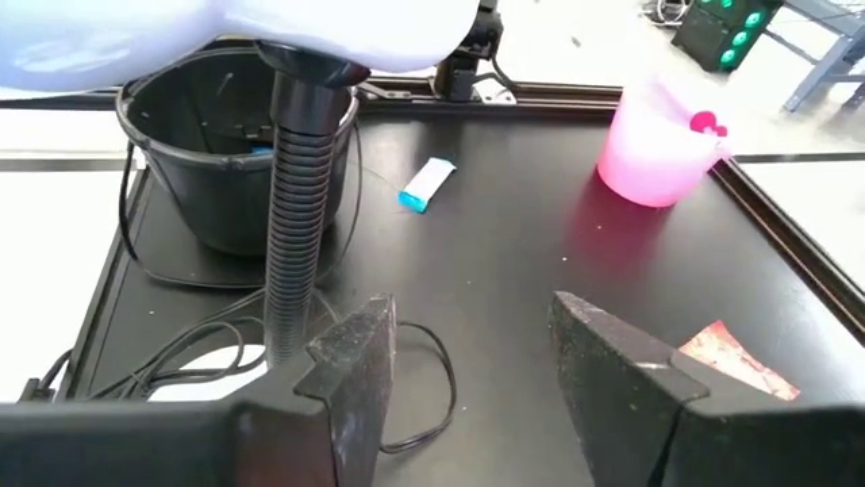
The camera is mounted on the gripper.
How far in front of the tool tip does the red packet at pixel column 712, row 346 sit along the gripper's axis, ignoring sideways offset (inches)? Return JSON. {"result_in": 10.0}
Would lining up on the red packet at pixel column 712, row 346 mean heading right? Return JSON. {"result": true}
